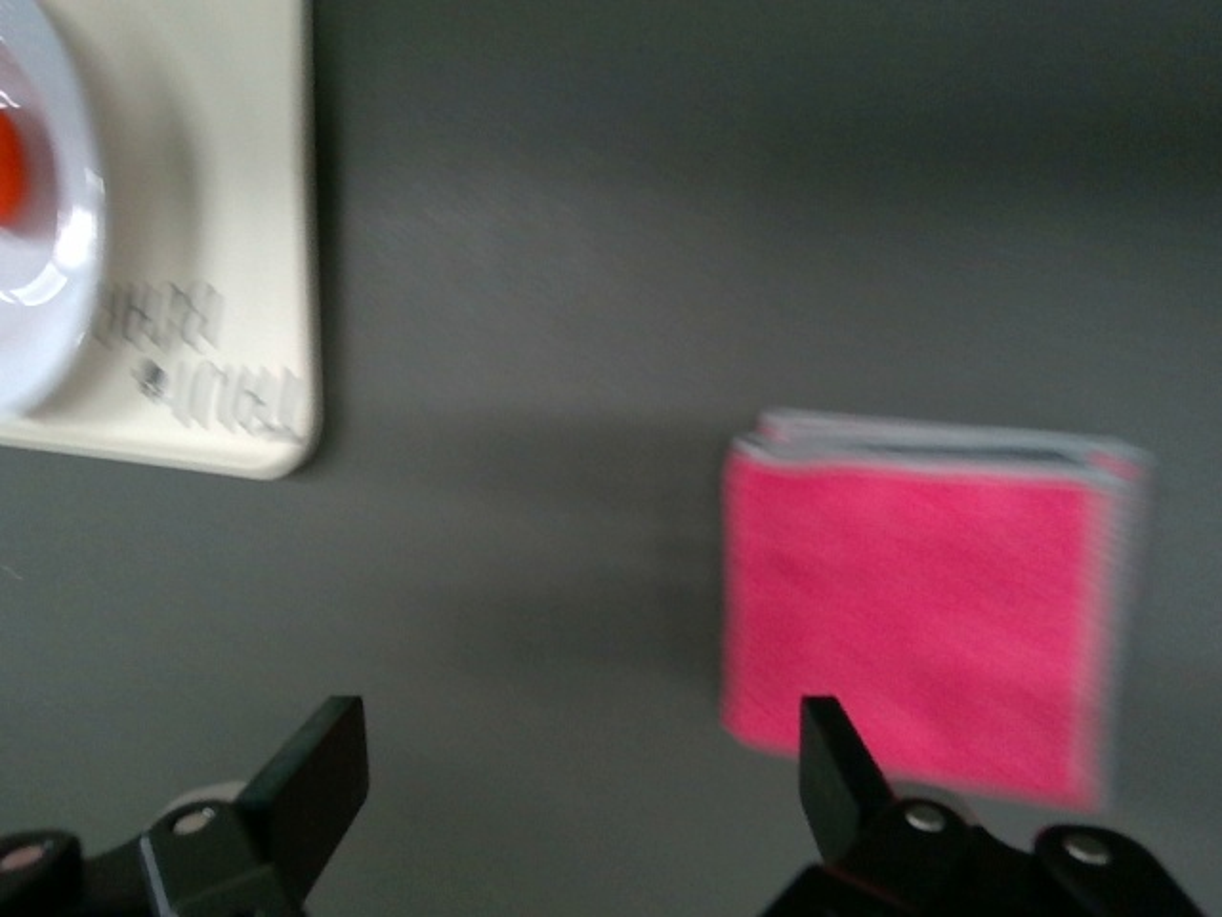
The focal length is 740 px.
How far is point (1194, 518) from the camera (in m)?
0.230
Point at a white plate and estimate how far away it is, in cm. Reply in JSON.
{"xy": [52, 243], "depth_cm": 37.7}
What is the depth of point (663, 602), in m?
0.294
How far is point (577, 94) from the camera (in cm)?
27.5
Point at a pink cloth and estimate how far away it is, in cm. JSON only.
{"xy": [940, 597], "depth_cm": 24.7}
